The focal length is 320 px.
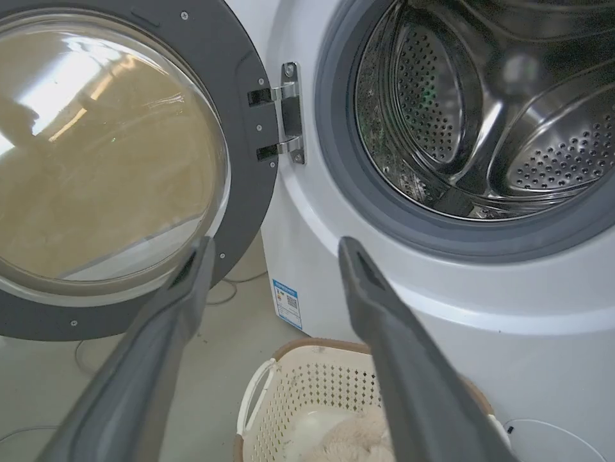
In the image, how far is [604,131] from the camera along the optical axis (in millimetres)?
559

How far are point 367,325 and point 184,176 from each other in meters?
0.33

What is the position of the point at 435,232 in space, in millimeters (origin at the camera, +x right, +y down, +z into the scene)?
(160, 2, 416)

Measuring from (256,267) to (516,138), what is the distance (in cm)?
70.1

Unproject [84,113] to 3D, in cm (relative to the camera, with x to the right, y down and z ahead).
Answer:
(-22.4, -11.8, 28.6)

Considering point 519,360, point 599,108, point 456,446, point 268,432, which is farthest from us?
point 599,108

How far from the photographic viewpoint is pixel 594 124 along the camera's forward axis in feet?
1.85

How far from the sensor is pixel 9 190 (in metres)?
0.28

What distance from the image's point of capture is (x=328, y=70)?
15.39 inches

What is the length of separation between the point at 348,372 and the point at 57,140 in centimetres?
50.7

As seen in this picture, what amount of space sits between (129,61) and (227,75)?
0.11m

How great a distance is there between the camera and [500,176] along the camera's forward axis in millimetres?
683

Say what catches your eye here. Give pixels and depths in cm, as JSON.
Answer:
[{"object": "door", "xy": [239, 95], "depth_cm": 38.0}, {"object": "hinge", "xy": [287, 111], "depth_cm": 44.0}]

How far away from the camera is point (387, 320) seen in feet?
0.26

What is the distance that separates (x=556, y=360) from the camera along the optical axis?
1.179ft

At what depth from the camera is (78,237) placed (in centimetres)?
32.2

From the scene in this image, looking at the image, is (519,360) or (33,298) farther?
(519,360)

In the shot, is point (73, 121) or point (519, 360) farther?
point (519, 360)
